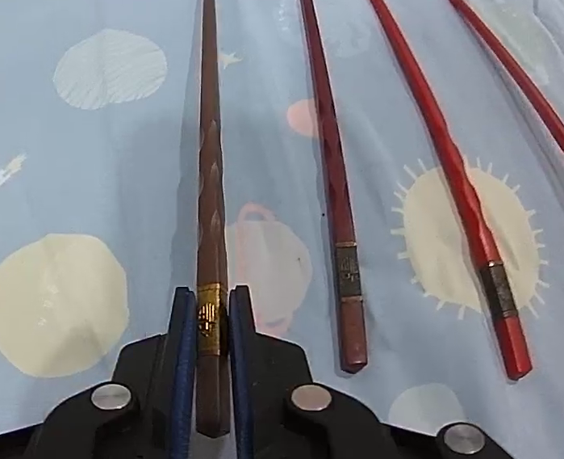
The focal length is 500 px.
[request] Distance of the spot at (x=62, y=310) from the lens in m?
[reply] about 0.141m
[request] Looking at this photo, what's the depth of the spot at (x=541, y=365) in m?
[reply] about 0.152m
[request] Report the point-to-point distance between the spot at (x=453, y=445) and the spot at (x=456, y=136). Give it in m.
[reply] about 0.150m
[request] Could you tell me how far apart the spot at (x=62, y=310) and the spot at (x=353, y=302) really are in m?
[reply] about 0.090m
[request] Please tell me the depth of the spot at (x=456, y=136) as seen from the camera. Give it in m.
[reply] about 0.194m
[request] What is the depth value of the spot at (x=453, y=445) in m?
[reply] about 0.069m
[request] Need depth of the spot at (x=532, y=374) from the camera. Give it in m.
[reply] about 0.151m
